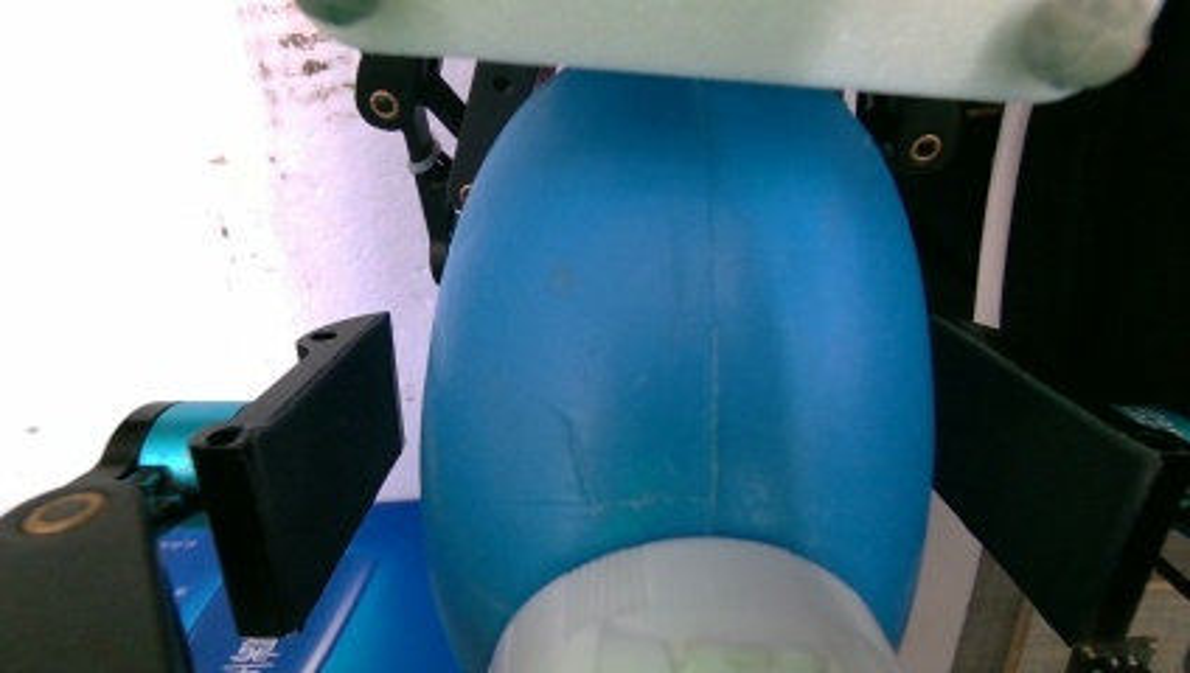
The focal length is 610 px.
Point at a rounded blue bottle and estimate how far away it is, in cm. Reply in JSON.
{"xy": [680, 379], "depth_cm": 6.0}
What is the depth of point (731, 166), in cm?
6.1
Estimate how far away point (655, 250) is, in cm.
6.0
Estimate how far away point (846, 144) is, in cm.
6.4
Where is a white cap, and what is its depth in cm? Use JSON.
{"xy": [697, 604], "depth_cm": 5.2}
